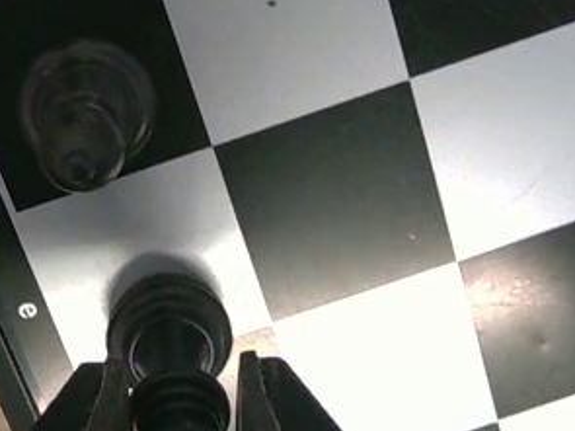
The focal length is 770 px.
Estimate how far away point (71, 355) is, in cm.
12.3
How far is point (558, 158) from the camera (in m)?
0.120
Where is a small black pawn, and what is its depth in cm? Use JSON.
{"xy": [168, 332], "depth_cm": 11.2}
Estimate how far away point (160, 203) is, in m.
0.118
